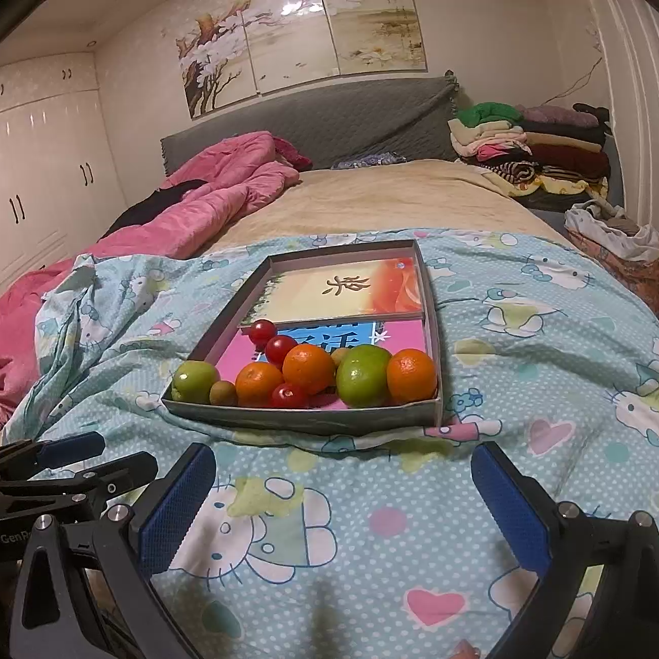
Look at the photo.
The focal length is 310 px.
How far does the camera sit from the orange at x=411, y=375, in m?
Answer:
~0.187 meters.
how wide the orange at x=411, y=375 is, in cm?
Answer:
~3.2 centimeters.
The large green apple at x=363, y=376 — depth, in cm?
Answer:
~21.1 centimeters.
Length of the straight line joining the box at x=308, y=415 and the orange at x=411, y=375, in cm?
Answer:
~7.2 centimeters.
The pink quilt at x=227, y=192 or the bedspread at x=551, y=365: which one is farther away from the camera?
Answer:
The pink quilt.
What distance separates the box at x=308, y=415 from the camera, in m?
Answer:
~0.203 meters.
